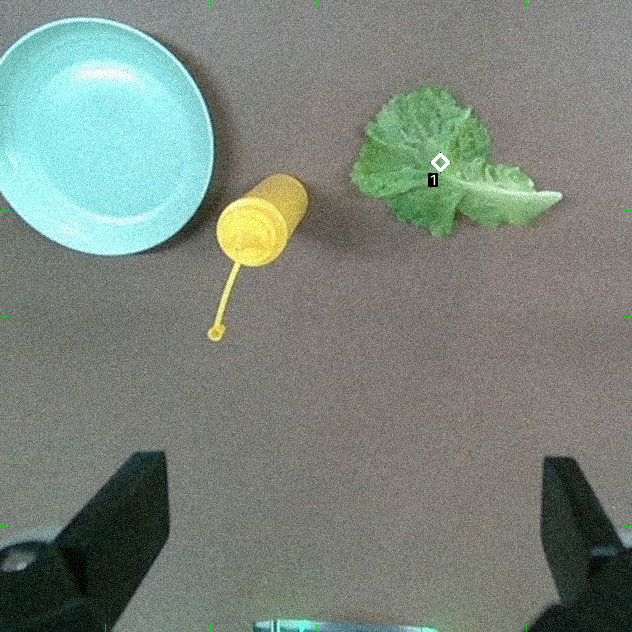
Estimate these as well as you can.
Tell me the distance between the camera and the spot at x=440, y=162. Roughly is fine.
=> Approx. 0.54m.
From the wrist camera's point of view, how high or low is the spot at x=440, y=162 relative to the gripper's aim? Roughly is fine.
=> 0.08m up.
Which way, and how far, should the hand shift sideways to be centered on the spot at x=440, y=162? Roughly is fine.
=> 0.05m to the right.
